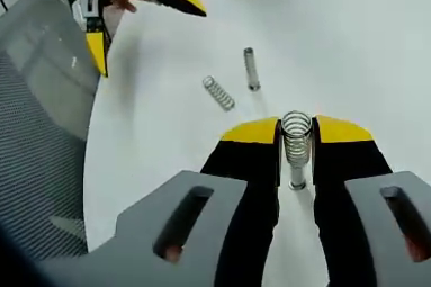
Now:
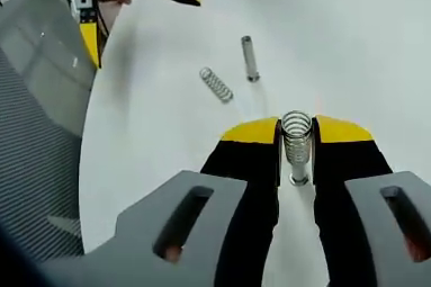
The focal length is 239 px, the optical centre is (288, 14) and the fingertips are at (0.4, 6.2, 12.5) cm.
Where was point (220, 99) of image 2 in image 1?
[222, 107]
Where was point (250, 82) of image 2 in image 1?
[251, 91]
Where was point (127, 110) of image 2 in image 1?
[132, 118]
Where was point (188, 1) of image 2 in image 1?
[194, 12]
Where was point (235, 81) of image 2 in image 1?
[237, 90]
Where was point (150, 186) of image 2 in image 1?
[151, 187]
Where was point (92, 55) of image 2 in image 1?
[98, 64]
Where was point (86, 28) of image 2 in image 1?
[92, 37]
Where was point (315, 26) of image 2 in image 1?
[315, 36]
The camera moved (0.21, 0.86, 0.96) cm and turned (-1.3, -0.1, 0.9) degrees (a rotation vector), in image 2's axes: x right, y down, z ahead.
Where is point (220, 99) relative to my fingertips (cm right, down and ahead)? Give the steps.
In image 1: (222, 107)
Lens distortion: too large to triangulate
Depth by eye ≈ 24.6 cm
Right of the camera ≈ -7.5 cm
Down from the camera ≈ 9.5 cm
Offset = (right, down, depth) - fingertips = (-7.5, 9.5, 24.6) - (0.4, 6.2, 12.5) = (-7.9, 3.3, 12.1) cm
If I closed now, would that point be between the fingertips? no
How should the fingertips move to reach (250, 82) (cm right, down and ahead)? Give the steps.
In image 1: (251, 91)
Lens distortion: small
Without the rotation = (251, 91) rotated by (1.3, 0.1, -0.9) degrees = (253, 86)
Disparity in y = 86 - 82 = 4 px, too small to triangulate
Depth by eye ≈ 26.9 cm
Right of the camera ≈ -4.5 cm
Down from the camera ≈ 8.0 cm
Offset = (right, down, depth) - fingertips = (-4.5, 8.0, 26.9) - (0.4, 6.2, 12.5) = (-4.9, 1.8, 14.4) cm
If I closed now, would that point be between the fingertips? no
